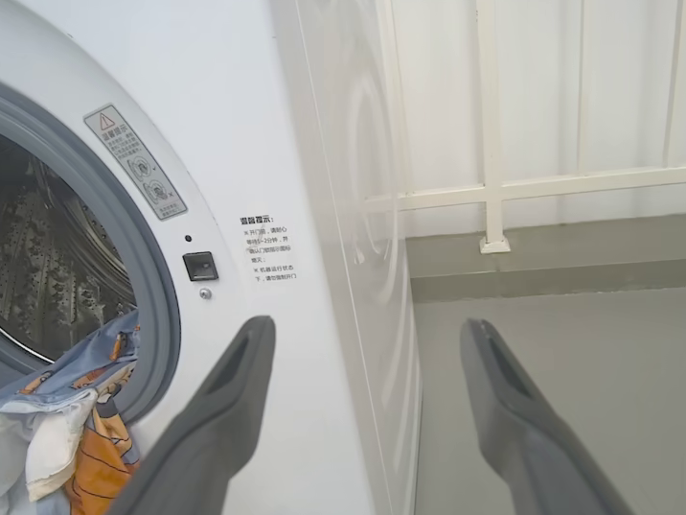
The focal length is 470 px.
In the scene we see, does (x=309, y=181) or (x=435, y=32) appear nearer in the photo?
(x=309, y=181)

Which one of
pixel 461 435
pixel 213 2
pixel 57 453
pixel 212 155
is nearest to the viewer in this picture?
pixel 213 2

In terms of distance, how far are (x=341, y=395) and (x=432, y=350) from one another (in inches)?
22.66

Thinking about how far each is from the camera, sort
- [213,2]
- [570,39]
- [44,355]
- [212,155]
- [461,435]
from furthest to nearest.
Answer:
1. [570,39]
2. [461,435]
3. [44,355]
4. [212,155]
5. [213,2]

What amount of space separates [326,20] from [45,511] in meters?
0.46

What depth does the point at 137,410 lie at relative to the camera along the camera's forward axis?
0.40 m

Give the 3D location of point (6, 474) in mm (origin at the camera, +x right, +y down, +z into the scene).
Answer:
(-301, 194, 417)

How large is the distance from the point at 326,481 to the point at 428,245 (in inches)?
32.02

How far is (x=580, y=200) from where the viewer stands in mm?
1032

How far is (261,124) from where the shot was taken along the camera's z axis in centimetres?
25.7

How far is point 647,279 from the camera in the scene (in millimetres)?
904

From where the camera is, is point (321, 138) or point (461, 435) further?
point (461, 435)

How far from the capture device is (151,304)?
0.34 meters

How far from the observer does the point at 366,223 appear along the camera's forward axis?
40.0cm

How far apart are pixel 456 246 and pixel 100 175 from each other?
88.6cm

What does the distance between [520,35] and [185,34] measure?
2.625ft

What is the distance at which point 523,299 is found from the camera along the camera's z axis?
3.183 ft

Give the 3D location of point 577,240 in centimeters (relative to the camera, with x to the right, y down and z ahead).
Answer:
(51.2, -3.8, 101.0)

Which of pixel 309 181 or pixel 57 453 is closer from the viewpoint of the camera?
pixel 309 181

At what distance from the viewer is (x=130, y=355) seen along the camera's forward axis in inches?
18.86

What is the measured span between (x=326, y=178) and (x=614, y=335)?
0.74m

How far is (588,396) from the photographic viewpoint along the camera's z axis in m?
0.71

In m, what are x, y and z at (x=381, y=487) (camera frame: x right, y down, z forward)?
(0.034, 0.198, 0.404)
